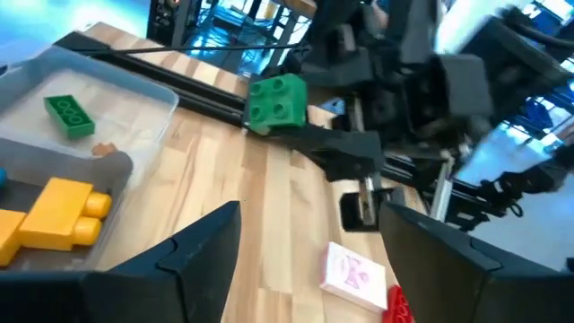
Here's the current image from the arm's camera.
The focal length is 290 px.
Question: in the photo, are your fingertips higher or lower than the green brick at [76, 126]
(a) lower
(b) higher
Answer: (a)

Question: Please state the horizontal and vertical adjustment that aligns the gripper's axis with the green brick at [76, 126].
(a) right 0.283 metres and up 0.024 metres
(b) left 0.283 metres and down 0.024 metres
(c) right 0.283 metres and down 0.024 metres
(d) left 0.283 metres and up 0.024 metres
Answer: (b)

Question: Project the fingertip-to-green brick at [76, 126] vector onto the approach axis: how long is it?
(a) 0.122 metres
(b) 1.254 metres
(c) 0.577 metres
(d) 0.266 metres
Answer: (d)

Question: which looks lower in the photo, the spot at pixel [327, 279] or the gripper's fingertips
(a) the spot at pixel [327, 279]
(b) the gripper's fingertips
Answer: (a)

